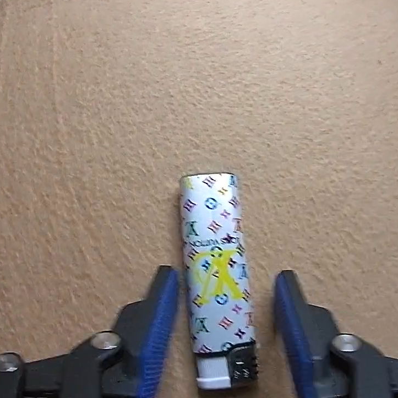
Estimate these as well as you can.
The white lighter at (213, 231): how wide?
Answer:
It measures about 0.9 in.
